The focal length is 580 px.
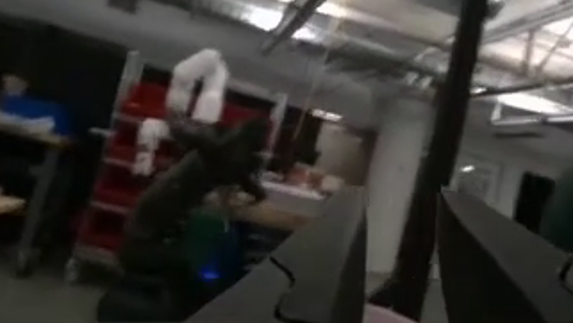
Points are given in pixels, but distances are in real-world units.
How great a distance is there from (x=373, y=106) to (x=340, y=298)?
522.7 cm

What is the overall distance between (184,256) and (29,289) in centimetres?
348.9

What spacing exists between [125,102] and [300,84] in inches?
59.53

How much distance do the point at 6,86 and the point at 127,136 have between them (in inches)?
37.22

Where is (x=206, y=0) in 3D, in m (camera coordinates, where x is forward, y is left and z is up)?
(4.806, 0.652, 1.329)

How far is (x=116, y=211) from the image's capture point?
420.2 centimetres

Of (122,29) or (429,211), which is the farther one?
(122,29)

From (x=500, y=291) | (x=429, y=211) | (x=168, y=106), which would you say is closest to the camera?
(x=500, y=291)

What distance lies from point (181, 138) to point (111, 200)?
11.952 ft

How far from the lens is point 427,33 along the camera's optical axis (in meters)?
4.471

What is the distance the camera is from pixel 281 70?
16.521ft

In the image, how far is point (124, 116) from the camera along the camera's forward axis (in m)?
4.238

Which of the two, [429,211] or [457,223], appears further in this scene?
[429,211]

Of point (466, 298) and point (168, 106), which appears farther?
point (168, 106)

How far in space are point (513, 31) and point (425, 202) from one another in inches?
146.07

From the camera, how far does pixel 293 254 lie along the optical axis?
78 millimetres

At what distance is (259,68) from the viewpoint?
4992 mm

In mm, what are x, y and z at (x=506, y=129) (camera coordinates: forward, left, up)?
(5110, -2016, 291)

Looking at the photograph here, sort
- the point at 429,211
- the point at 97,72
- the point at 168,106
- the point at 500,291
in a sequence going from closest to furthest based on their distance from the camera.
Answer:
the point at 500,291 < the point at 429,211 < the point at 168,106 < the point at 97,72

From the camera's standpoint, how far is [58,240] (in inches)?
166.87

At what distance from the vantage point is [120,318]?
765 mm

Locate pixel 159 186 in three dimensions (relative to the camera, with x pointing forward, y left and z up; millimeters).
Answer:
(770, 159, -30)

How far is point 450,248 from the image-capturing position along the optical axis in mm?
95
